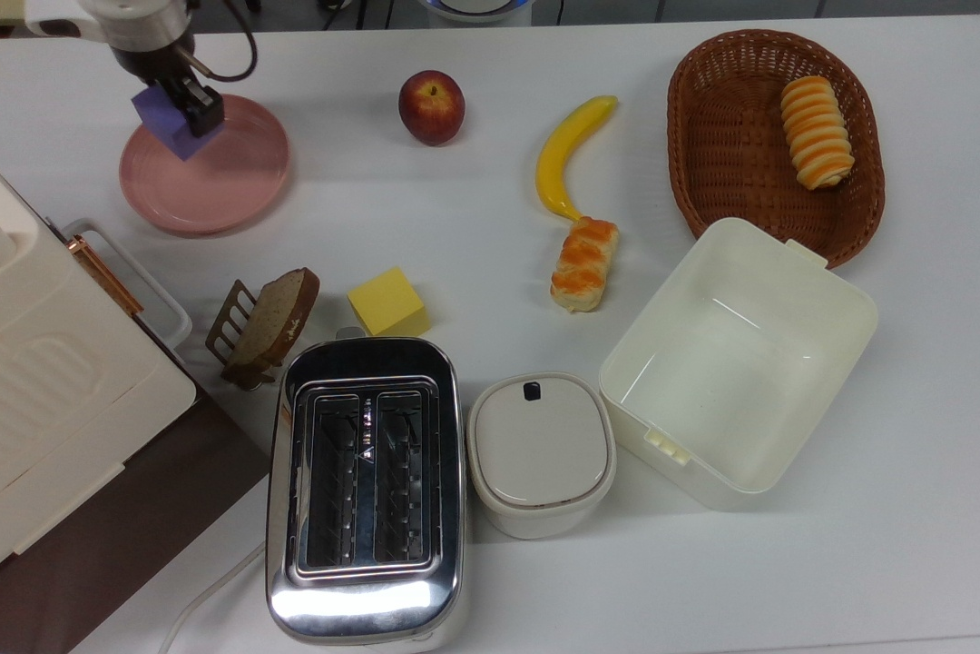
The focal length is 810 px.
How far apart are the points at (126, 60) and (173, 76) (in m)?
0.04
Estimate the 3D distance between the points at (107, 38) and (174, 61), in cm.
6.2
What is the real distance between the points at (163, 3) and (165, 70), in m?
0.09
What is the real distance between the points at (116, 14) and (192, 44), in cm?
10.1
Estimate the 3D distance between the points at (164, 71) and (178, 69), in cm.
1.3
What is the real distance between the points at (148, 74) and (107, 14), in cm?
9.2
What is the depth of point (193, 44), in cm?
77.2
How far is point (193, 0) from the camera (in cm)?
72.1
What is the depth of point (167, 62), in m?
0.75
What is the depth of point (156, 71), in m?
0.75
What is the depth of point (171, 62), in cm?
75.2
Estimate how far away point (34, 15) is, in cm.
68.0
